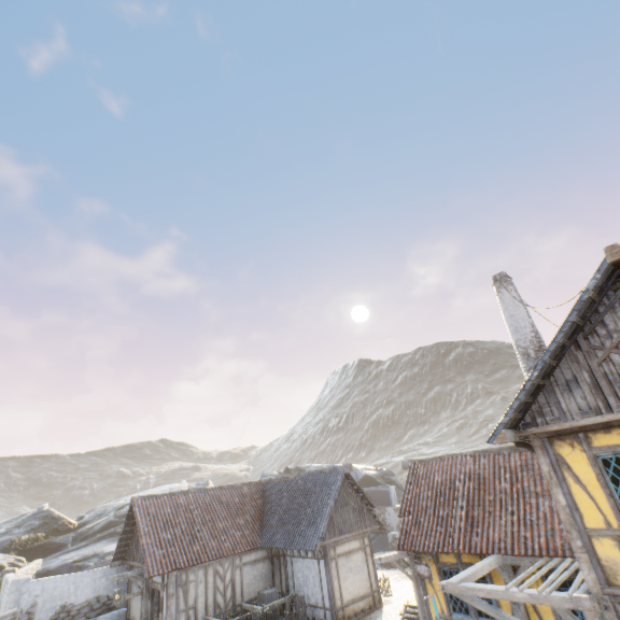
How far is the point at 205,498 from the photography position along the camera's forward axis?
18604 millimetres

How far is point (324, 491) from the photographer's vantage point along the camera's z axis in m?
16.8

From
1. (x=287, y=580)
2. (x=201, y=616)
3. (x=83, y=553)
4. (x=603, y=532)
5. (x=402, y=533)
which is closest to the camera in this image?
(x=603, y=532)

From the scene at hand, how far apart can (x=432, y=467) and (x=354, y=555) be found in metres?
5.90

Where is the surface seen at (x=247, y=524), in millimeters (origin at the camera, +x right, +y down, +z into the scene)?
(-3383, 11502, 18033)

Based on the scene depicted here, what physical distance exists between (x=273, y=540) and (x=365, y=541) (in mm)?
4476

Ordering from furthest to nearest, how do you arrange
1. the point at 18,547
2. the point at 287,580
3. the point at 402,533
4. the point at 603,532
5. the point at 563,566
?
the point at 18,547, the point at 287,580, the point at 402,533, the point at 563,566, the point at 603,532

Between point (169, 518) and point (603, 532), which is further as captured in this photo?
point (169, 518)

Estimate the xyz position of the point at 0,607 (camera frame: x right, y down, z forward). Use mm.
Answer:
(-16585, 15973, 17718)

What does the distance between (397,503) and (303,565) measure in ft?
69.2

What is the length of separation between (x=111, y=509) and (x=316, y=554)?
27133 millimetres

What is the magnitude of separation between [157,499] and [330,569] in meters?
9.31

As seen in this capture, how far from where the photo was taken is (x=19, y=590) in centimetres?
1574

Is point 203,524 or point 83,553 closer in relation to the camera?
point 203,524

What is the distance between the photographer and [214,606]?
48.6ft

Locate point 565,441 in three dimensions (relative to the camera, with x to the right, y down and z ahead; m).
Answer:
(5.49, 2.86, 7.46)

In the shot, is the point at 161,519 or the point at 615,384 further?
the point at 161,519

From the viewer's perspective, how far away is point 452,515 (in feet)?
40.2

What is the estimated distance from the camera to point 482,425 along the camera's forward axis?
7179cm

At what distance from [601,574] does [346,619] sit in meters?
11.8

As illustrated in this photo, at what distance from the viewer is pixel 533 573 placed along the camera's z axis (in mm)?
9807

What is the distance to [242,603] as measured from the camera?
15.1 meters

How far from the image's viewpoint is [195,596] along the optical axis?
14514 mm
